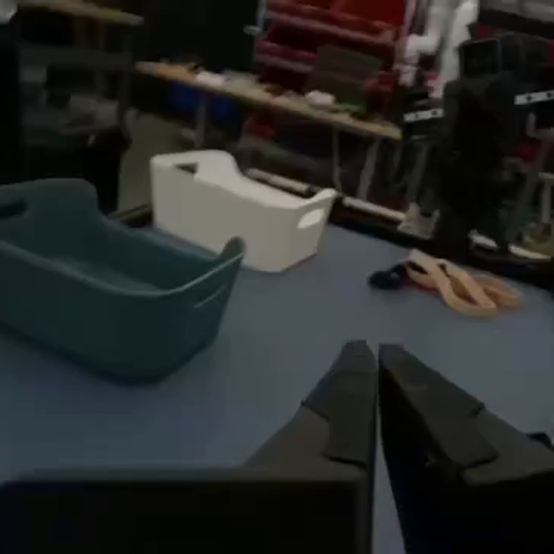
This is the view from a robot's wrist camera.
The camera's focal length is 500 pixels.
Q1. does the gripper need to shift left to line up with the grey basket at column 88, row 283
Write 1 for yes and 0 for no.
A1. 1

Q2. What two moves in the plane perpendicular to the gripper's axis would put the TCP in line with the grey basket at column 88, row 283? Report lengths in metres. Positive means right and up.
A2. (-0.161, -0.050)

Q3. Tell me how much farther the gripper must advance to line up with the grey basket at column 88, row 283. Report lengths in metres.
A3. 0.188

